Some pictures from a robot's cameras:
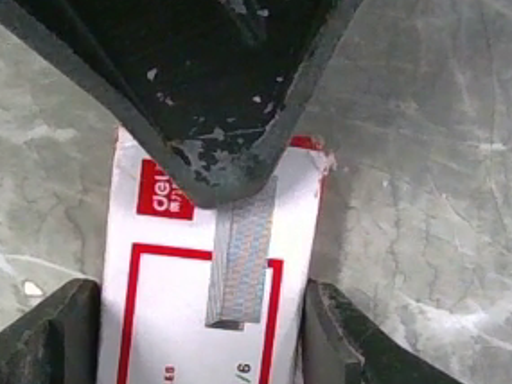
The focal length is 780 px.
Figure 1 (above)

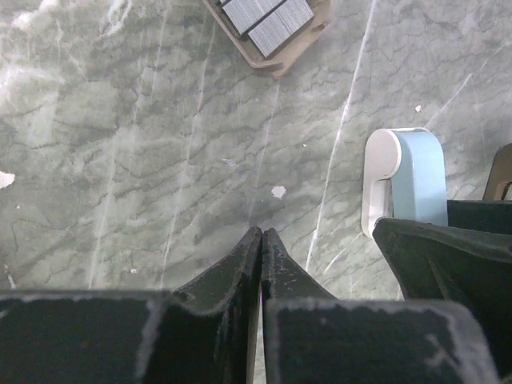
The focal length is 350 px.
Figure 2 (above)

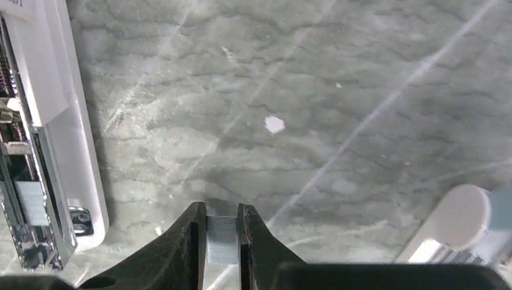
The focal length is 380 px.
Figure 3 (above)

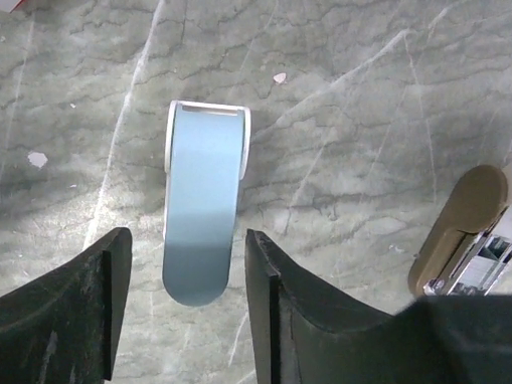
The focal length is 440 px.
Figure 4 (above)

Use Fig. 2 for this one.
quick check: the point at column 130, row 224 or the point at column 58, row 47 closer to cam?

the point at column 58, row 47

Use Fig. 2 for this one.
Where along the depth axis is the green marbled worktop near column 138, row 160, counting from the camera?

about 14.6 cm

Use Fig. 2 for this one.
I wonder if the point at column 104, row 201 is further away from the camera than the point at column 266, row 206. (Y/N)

N

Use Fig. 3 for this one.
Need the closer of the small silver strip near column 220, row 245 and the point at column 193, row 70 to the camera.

the point at column 193, row 70

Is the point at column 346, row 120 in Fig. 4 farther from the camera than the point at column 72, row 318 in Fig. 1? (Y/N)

Y

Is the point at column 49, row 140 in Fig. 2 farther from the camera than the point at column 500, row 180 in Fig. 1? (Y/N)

N

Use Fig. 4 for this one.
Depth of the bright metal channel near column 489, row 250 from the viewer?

about 17.2 cm

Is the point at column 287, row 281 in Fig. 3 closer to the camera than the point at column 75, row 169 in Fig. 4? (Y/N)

Y

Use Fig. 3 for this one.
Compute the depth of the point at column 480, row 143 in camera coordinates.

about 14.9 cm

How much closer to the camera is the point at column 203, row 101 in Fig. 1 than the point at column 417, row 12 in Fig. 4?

4.6 cm

